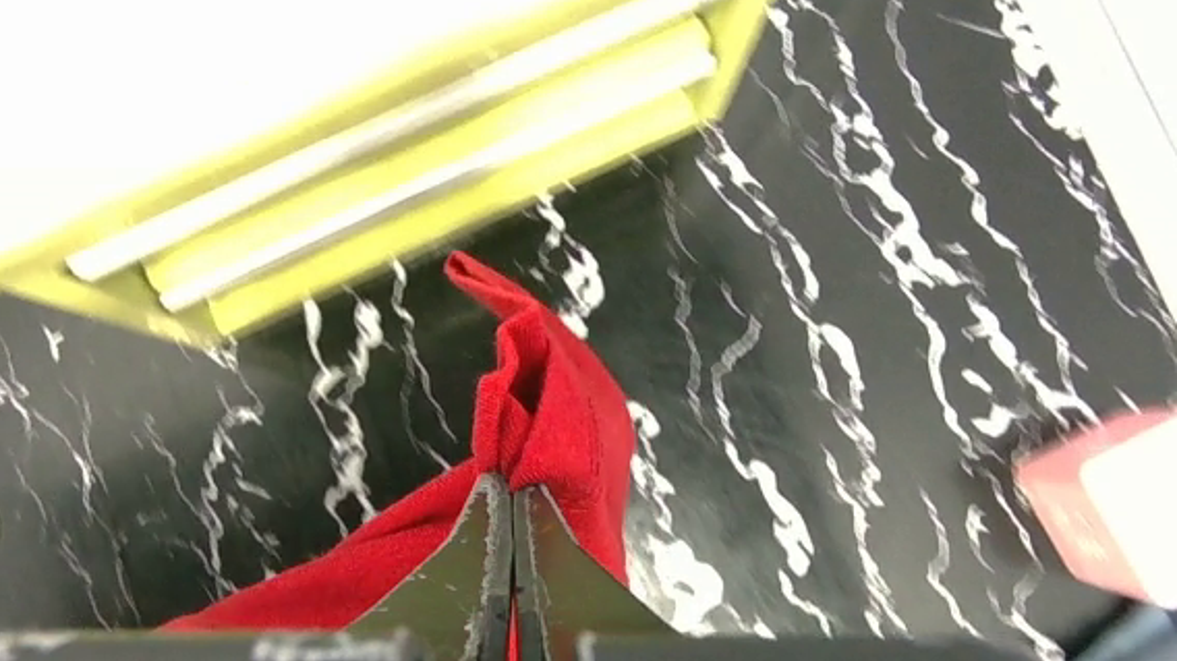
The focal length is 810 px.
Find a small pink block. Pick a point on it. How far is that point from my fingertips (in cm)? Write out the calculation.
Where the fingertips would meet: pixel (512, 498), depth ≈ 14.9 cm
Small pink block: pixel (1101, 487), depth ≈ 31.6 cm
Ahead = object depth - fingertip depth = 31.6 - 14.9 = 16.7 cm
Right of the fingertips ≈ 23.0 cm
Down from the fingertips ≈ 1.8 cm
Distance = √(ahead² + right² + down²) = √(16.7² + 23.0² + 1.8²) = 28.5 cm
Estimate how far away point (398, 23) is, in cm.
21.4
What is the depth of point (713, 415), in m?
0.38
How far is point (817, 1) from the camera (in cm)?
39.8
